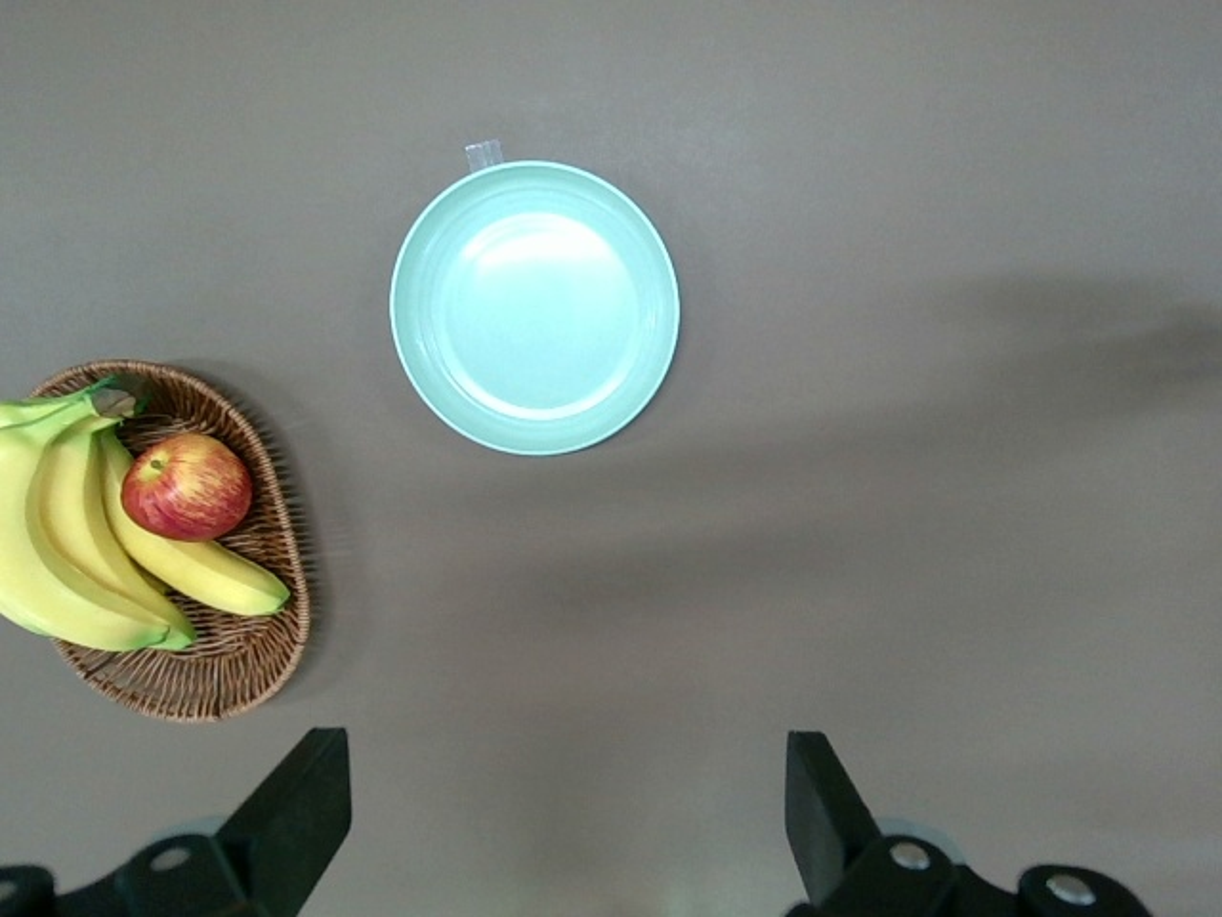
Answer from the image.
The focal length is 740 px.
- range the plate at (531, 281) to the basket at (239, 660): 370mm
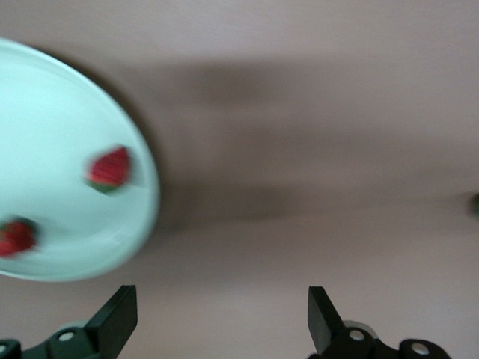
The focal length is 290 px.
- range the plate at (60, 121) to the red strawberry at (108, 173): 55mm
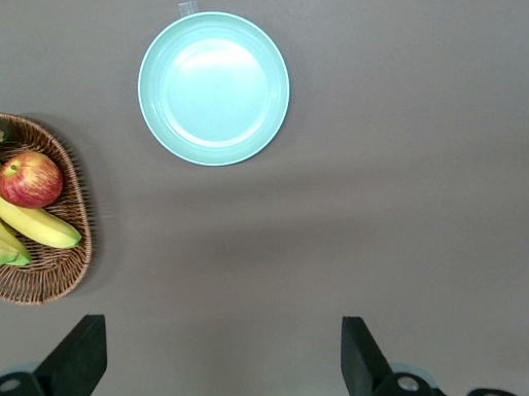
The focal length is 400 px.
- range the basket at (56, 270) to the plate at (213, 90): 351mm
